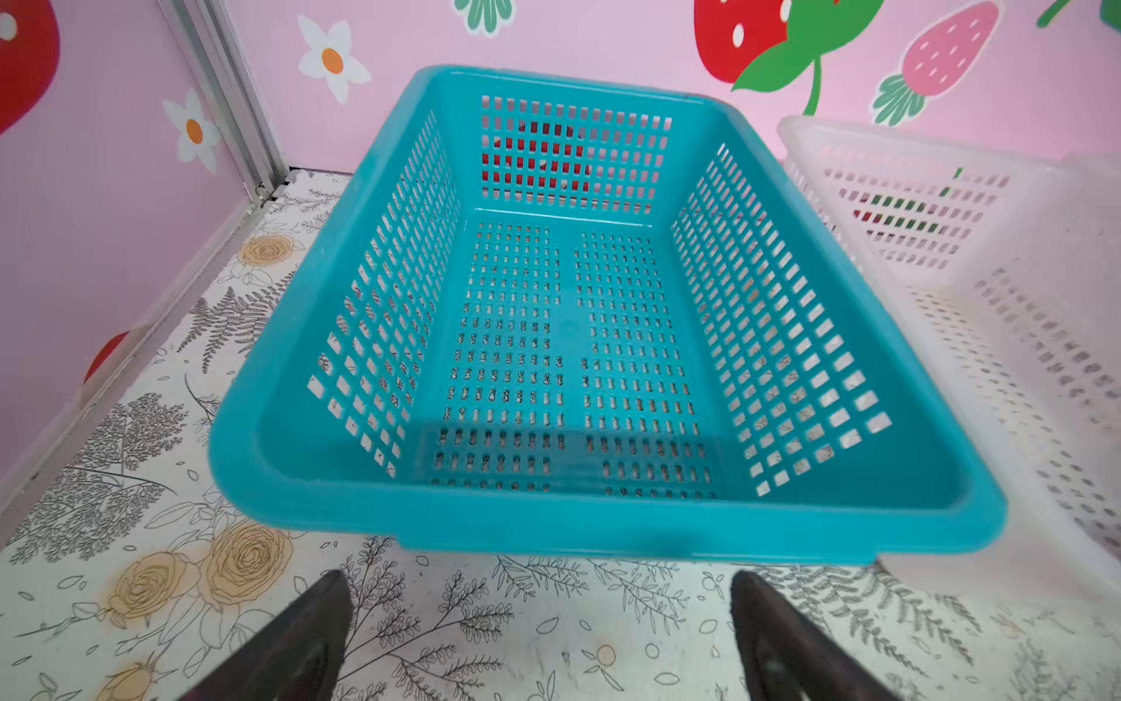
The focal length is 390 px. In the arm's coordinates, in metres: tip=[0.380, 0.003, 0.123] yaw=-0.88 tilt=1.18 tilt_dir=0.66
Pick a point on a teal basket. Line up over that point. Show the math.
Teal basket: pixel (581, 349)
Where the gripper would land: (522, 660)
Error right in the picture ≈ 0.039 m
Error up in the picture ≈ 0.176 m
Picture right, in the arm's axes = (cos(yaw), sin(yaw)) = (cos(-0.88), sin(-0.88)) = (0.637, -0.771)
Picture up, in the arm's axes = (-sin(yaw), cos(yaw)) = (0.771, 0.637)
Move = error right · picture right + error up · picture up = 0.039 · (0.637, -0.771) + 0.176 · (0.771, 0.637) = (0.161, 0.082) m
Target = tip + move = (0.380, 0.003) + (0.161, 0.082) = (0.541, 0.085) m
Length of the move = √(0.161² + 0.082²) = 0.181 m
Already lined up (within 0.02 m)? 0.181 ≥ 0.02, so no
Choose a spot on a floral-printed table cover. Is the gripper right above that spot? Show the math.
Floral-printed table cover: pixel (142, 578)
Where the gripper would land: (522, 660)
Error right in the picture ≈ -0.180 m
Error up in the picture ≈ 0.031 m
Picture right, in the arm's axes = (cos(yaw), sin(yaw)) = (cos(-0.88), sin(-0.88)) = (0.637, -0.771)
Picture up, in the arm's axes = (-sin(yaw), cos(yaw)) = (0.771, 0.637)
Move = error right · picture right + error up · picture up = -0.180 · (0.637, -0.771) + 0.031 · (0.771, 0.637) = (-0.091, 0.159) m
Target = tip + move = (0.380, 0.003) + (-0.091, 0.159) = (0.289, 0.162) m
Length of the move = √((-0.091)² + 0.159²) = 0.183 m
Lined up (within 0.02 m)? 0.183 ≥ 0.02, so no
